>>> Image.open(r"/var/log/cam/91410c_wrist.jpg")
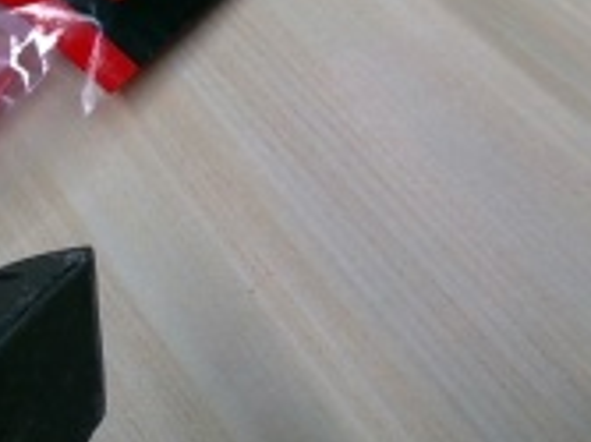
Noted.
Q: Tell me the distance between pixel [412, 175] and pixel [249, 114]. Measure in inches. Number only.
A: 1.4
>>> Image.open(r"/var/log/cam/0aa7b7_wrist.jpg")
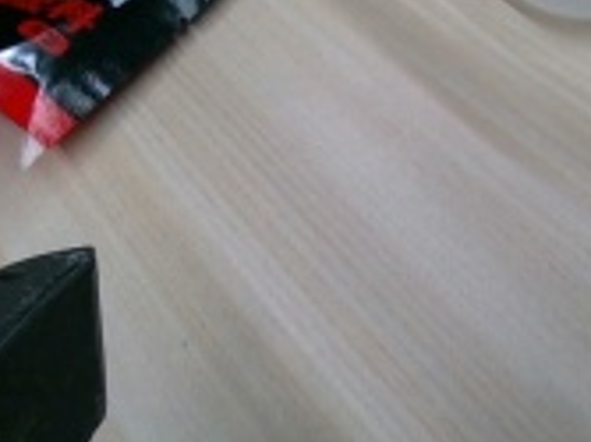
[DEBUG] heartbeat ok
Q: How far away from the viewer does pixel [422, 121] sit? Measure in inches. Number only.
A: 6.3
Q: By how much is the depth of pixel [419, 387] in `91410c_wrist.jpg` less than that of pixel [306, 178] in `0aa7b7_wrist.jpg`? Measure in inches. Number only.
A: 1.1
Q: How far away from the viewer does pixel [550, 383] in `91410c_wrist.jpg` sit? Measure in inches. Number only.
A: 4.9
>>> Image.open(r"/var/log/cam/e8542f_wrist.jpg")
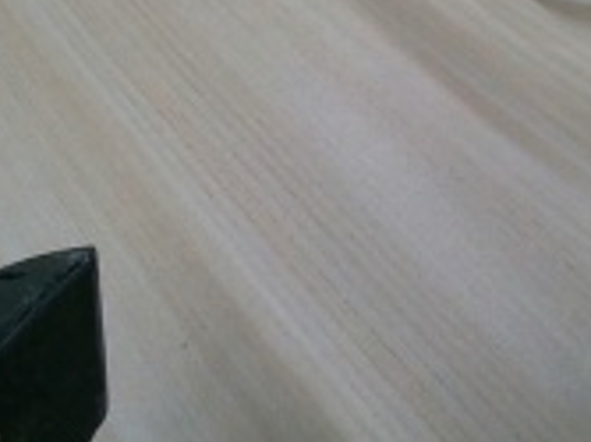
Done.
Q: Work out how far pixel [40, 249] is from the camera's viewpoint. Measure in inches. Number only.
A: 5.8
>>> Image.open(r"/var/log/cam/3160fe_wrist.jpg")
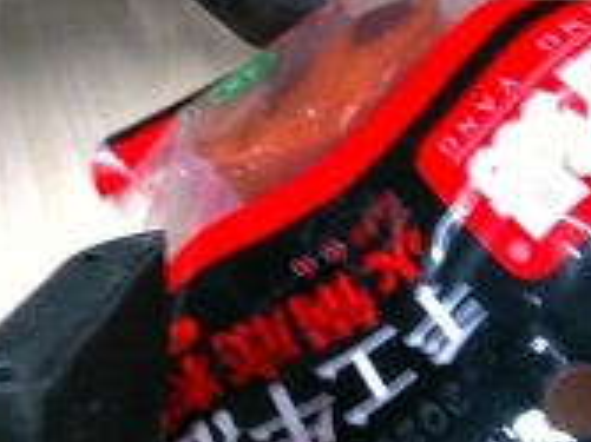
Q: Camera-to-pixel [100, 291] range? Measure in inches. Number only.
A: 3.1
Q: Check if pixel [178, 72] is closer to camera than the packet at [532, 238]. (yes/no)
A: No
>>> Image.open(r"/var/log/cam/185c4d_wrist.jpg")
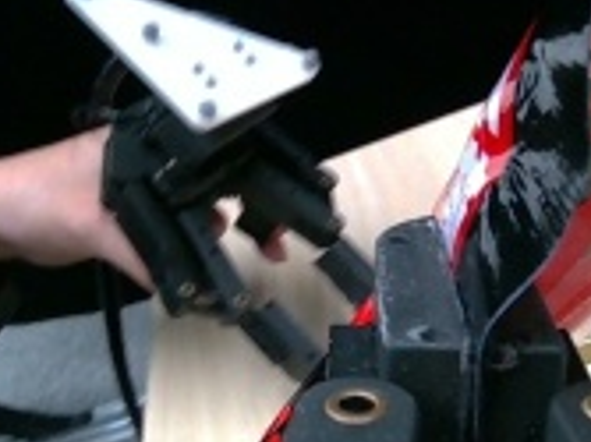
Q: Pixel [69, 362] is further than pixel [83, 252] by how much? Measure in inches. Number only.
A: 44.2
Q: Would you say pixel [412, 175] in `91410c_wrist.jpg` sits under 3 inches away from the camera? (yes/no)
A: No
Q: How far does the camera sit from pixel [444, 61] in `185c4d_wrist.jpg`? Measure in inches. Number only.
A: 40.6
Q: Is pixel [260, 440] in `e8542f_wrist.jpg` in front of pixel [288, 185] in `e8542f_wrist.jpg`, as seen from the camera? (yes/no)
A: Yes
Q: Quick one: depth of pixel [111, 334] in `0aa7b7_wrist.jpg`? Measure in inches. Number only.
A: 5.6
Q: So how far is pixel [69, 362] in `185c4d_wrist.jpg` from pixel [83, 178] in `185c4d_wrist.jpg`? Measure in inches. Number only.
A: 48.0
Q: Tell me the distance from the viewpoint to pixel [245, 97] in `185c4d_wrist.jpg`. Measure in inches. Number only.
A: 11.5
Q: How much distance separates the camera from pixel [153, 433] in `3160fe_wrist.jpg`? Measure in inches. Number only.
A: 3.3
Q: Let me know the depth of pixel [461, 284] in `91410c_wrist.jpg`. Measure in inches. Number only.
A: 5.3
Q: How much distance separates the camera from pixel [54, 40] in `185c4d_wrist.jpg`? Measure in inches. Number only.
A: 41.2
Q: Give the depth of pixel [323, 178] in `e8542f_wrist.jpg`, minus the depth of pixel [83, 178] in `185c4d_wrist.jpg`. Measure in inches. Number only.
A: -8.0
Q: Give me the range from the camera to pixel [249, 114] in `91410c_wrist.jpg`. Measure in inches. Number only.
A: 6.2
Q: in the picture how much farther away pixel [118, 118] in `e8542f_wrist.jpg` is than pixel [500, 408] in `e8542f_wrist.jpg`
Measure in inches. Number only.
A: 1.5
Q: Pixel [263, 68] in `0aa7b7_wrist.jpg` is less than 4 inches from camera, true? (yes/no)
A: No
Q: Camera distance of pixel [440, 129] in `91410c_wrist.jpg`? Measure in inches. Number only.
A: 6.0
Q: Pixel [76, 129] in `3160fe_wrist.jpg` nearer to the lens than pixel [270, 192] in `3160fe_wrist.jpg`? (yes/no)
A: No
